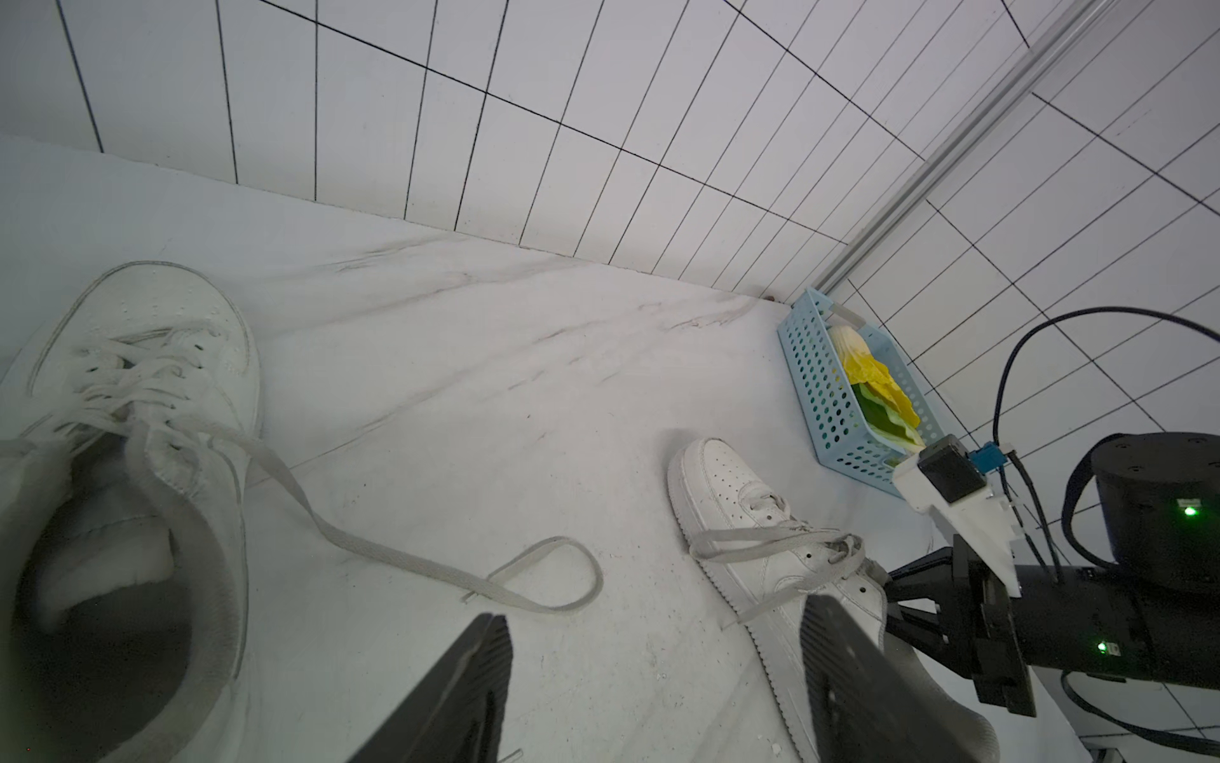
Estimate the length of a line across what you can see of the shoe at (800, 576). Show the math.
True size ≈ 11.2 cm
Opposite edges: (734, 612), (862, 543)
Apparent size = √((862 − 734)² + (612 − 543)²) = 145 px
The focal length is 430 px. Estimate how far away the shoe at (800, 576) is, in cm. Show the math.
Depth = focal length × true size / apparent size = 430 × 11.2 / 145 = 33.2 cm
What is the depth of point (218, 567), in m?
0.165
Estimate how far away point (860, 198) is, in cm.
68.3
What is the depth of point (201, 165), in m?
0.333
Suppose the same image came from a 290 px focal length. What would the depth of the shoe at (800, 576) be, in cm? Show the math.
Depth = focal length × true size / apparent size = 290 × 11.2 / 145 = 22.4 cm
